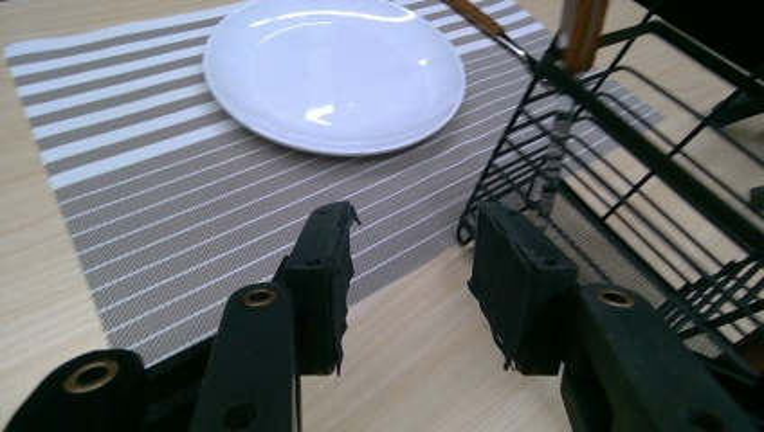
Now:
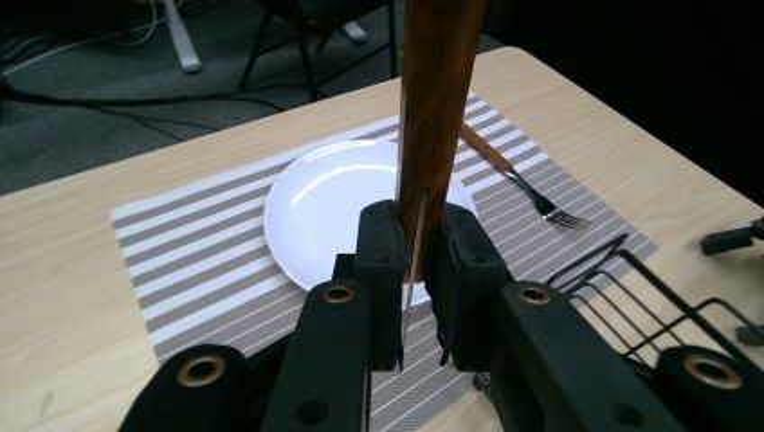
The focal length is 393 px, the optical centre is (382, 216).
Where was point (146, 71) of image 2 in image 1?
out of view
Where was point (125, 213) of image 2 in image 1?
[23, 51]
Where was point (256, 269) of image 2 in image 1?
[197, 114]
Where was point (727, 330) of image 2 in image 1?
[743, 194]
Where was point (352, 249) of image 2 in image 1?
[314, 99]
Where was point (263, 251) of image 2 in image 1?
[206, 97]
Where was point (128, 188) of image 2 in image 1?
[29, 25]
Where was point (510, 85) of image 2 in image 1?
out of view
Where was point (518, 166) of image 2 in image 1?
[511, 32]
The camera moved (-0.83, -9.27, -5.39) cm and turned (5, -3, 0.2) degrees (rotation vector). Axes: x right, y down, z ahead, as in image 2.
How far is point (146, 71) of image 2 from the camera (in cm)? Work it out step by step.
In image 1: out of view, so can't triangulate
Depth ≈ 156.9 cm
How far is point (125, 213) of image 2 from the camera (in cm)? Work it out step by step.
In image 1: (23, 51)
Lens distortion: small
Corrected for the turn = (23, 51) rotated by (-5, 3, -0.2) degrees = (69, 97)
Shift in y = 97 − 213 = -116 px
Pixels from centre = 97 − 216 = -119 px
Depth = (focal length × move down − pixels from centre × move ahead) / shift = (393 × (-9.27) − (-119) × (-5.39)) / (-116) = (-3643.11 − 641.41) / (-116) = -4284.52 / (-116) = 36.9 cm
